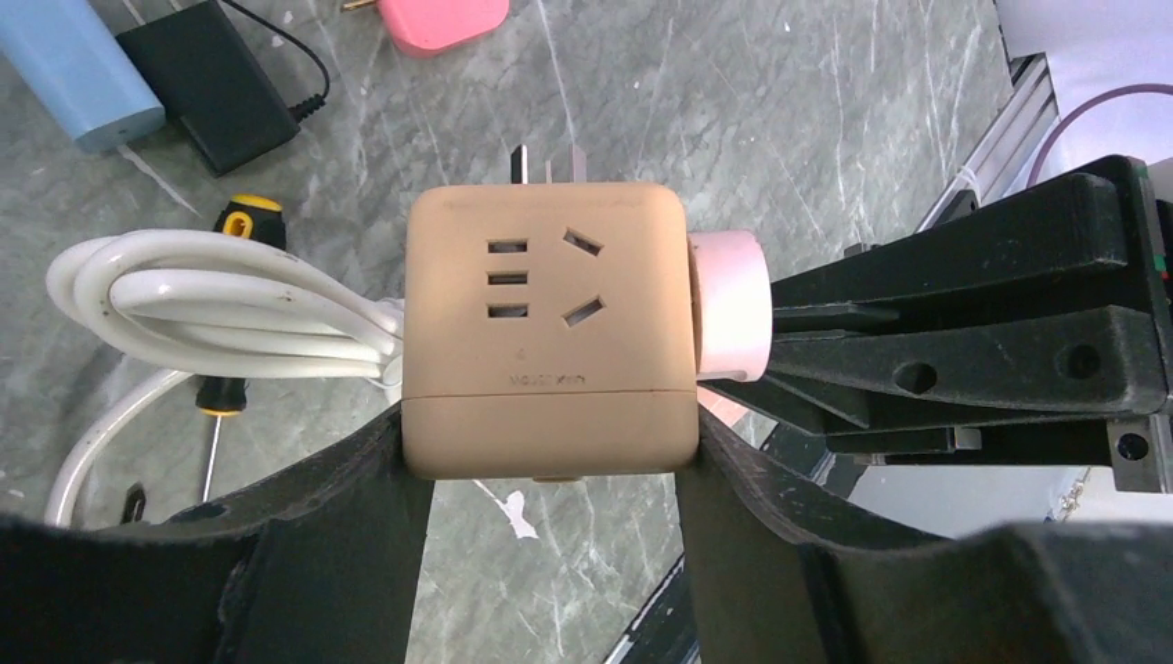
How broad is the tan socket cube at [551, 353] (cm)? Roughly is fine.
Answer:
about 5 centimetres
